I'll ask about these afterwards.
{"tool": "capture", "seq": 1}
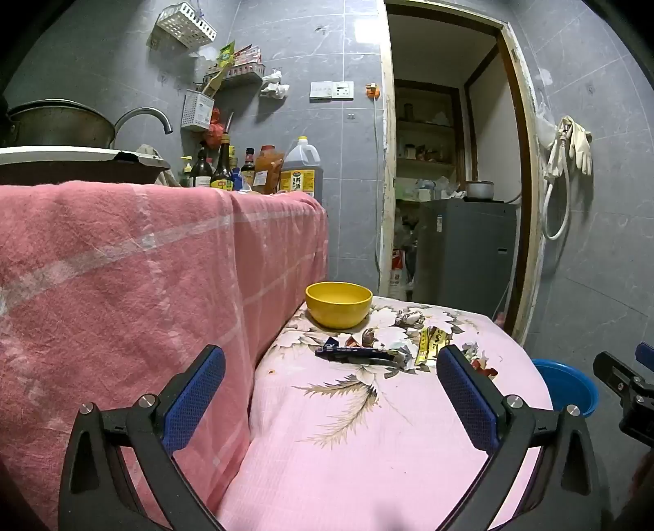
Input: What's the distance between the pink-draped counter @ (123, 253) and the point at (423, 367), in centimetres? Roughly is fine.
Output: roughly 39 cm
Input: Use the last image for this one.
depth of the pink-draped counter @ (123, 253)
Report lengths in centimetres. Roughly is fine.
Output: roughly 10 cm
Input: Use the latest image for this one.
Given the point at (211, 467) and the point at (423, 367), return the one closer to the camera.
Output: the point at (211, 467)
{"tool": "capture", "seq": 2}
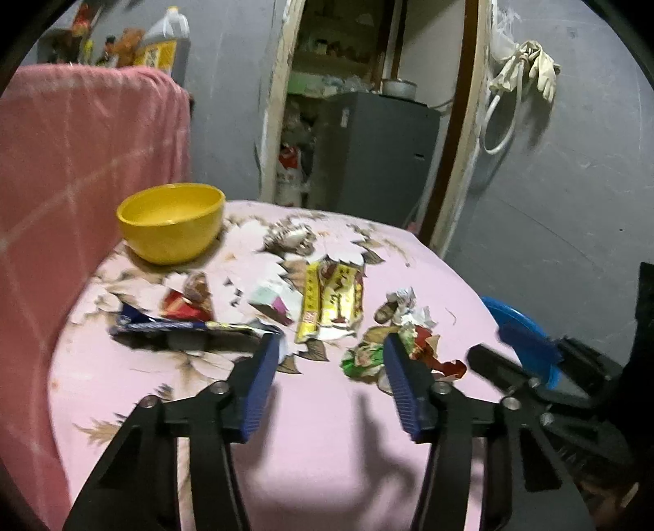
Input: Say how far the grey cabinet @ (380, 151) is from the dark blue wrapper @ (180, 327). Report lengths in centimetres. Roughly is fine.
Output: roughly 114 cm
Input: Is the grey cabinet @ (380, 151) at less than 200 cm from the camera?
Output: yep
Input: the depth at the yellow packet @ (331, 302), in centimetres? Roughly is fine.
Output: roughly 22 cm
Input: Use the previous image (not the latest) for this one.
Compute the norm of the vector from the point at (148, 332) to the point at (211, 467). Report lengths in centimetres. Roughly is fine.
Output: roughly 13 cm
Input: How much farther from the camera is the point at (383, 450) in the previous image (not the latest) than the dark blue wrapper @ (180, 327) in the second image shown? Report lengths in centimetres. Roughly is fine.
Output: 6 cm
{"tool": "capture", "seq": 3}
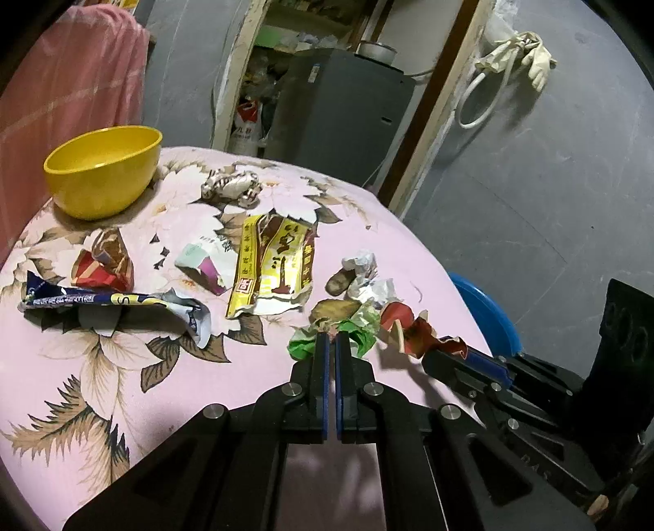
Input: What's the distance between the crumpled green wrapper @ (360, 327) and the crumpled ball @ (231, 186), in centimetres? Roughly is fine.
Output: roughly 17 cm
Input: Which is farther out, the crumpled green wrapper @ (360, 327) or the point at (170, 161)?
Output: the point at (170, 161)
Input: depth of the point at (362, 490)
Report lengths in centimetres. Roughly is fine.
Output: roughly 9 cm
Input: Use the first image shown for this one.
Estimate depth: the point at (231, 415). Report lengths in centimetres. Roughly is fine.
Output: roughly 20 cm
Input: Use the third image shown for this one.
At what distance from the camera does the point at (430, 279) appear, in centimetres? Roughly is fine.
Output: roughly 24 cm
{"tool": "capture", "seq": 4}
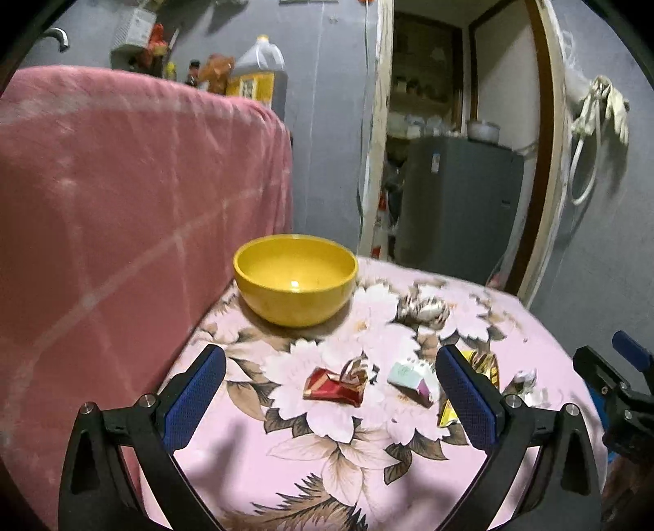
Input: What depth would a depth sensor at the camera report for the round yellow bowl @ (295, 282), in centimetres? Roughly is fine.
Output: roughly 33 cm
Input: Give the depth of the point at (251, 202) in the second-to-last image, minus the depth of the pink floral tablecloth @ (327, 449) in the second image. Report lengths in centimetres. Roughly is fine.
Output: 10 cm
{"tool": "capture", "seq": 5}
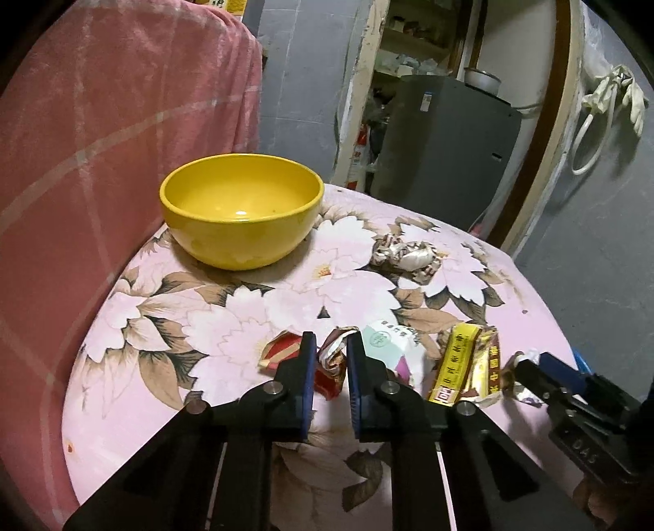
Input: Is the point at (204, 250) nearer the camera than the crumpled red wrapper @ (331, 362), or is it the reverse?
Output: the crumpled red wrapper @ (331, 362)
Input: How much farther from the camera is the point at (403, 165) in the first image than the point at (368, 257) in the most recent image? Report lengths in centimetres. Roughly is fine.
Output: 178 cm
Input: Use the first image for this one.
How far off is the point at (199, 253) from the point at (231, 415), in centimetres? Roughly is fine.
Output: roughly 15 cm
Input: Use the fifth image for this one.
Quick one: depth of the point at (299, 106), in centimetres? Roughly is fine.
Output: roughly 49 cm
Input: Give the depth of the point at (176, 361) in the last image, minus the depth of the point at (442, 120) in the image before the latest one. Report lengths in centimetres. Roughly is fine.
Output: -145 cm
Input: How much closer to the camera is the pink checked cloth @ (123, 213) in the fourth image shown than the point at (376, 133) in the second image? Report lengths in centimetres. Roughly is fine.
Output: 88 cm
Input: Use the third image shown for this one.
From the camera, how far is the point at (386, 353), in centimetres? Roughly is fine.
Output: roughly 16 cm
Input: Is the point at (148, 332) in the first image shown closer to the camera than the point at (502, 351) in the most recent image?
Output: yep
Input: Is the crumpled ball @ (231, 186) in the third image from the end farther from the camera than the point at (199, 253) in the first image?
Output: yep
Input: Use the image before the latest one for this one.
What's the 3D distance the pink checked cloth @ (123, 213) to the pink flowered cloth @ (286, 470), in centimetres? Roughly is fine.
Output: roughly 19 cm
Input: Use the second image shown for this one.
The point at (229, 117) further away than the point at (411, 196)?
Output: nope
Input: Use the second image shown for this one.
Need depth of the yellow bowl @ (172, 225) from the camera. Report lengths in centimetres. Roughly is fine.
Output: roughly 20 cm
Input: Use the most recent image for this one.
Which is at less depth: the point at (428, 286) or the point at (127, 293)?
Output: the point at (127, 293)
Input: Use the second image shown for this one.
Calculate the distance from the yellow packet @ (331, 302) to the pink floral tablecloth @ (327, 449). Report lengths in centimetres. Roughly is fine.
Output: roughly 12 cm
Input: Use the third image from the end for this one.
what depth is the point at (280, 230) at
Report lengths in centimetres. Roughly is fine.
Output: roughly 15 cm
